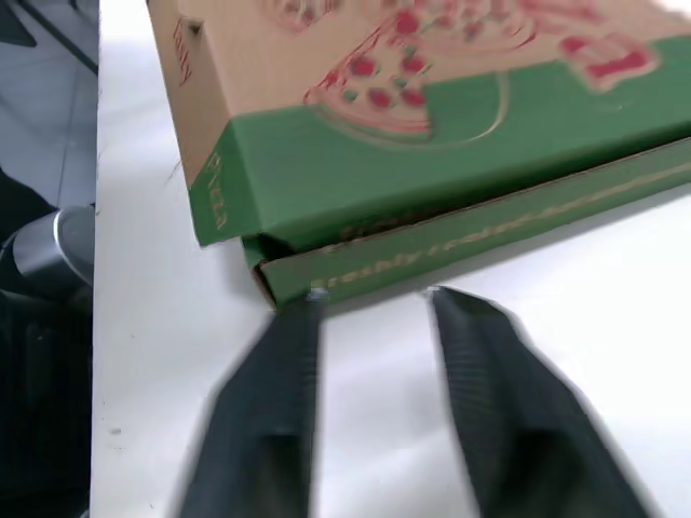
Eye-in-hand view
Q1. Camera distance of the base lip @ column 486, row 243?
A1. ~6.4 inches

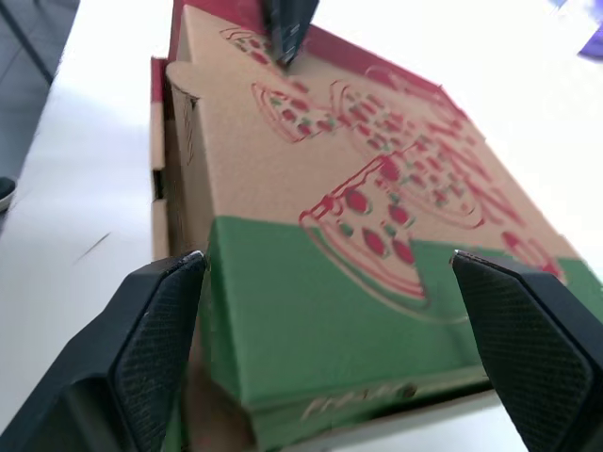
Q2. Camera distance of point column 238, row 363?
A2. ~2.9 inches

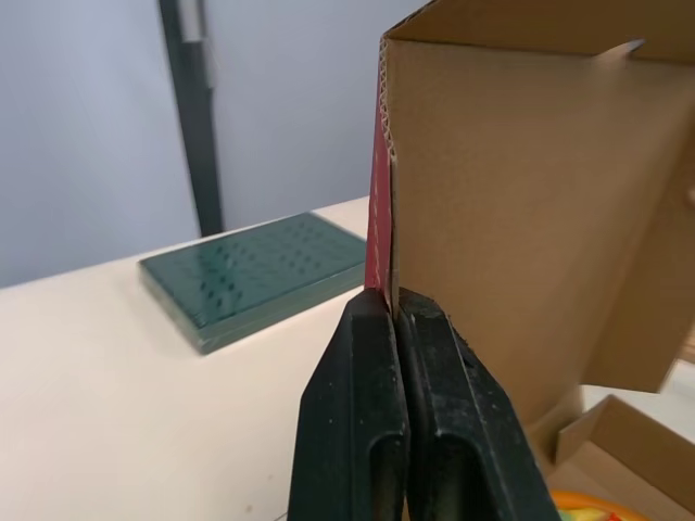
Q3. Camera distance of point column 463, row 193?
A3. ~5.8 inches

